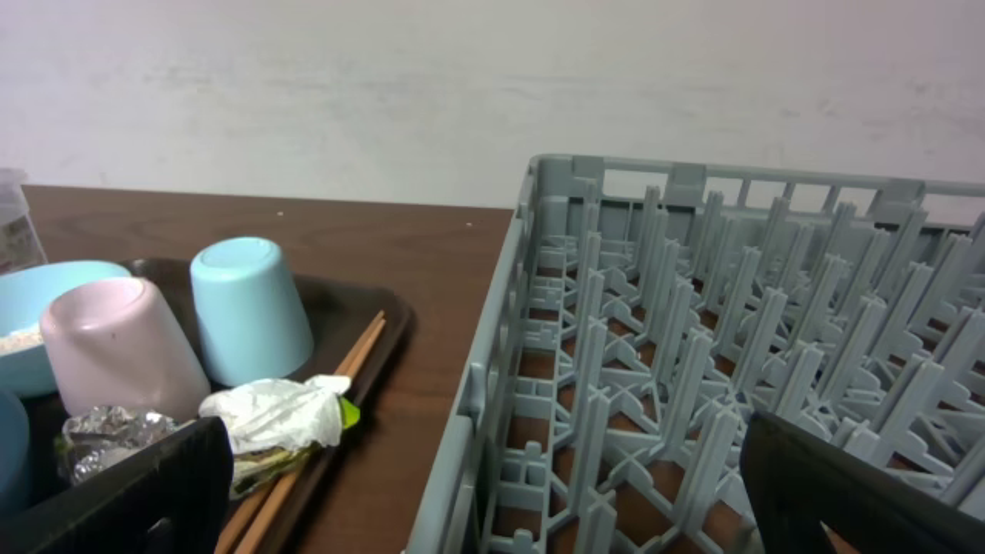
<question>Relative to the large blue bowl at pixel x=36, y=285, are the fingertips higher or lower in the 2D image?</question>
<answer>lower</answer>
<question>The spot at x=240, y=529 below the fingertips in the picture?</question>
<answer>yes</answer>
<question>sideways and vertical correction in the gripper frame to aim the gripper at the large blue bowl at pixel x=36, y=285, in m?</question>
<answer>0.324 m to the left, 0.082 m down</answer>
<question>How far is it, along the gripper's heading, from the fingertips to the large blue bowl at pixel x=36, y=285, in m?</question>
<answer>0.243 m</answer>
